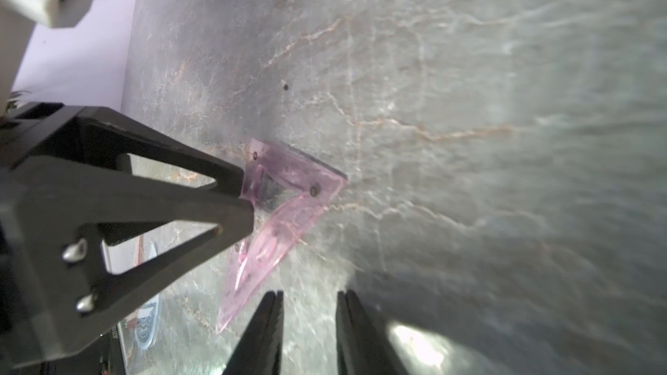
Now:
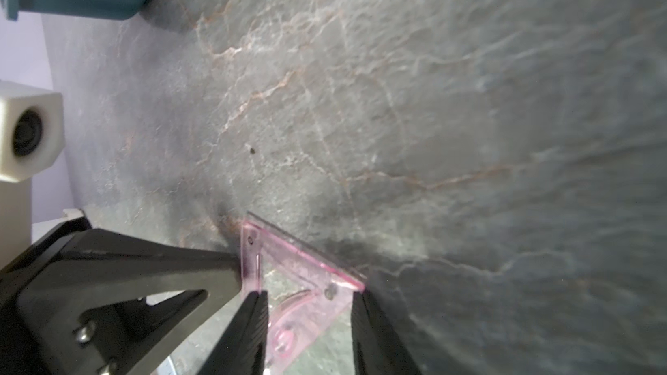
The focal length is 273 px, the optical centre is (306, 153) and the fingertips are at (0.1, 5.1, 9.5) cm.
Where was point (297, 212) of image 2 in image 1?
[308, 148]
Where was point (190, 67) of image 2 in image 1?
[255, 5]
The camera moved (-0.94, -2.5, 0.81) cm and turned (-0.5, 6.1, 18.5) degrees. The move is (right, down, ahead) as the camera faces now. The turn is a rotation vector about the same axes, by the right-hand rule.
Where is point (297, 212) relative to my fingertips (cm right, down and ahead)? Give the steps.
In image 1: (308, 148)
Lens distortion: small
Without the rotation = (308, 148) rotated by (0.5, -6.1, -18.5) degrees = (277, 150)
Shift in y = 150 - 212 = -62 px
Pixels from centre = 150 - 153 = -3 px
Depth = (focal length * move down - pixels from centre * move ahead) / shift = (273 * (-2.5) - (-3) * 0.81) / (-62) = (-682.5 - (-2.43)) / (-62) = -680.07 / (-62) = 11.0 cm
Right of the camera: about -0.4 cm
Down from the camera: about 2.2 cm
Offset = (right, down, depth) - fingertips = (-0.4, 2.2, 11.0) - (0.1, 5.1, 9.5) = (-0.5, -2.9, 1.5) cm
Between the fingers? no
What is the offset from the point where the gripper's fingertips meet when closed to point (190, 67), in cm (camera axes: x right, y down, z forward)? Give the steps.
In image 1: (255, 5)
Lens distortion: small, but non-square pixels can throw off triangulation
Depth: about 15.8 cm
Right of the camera: about -6.7 cm
Down from the camera: about -4.7 cm
Offset = (right, down, depth) - fingertips = (-6.7, -4.7, 15.8) - (0.1, 5.1, 9.5) = (-6.8, -9.8, 6.3) cm
Between the fingers? no
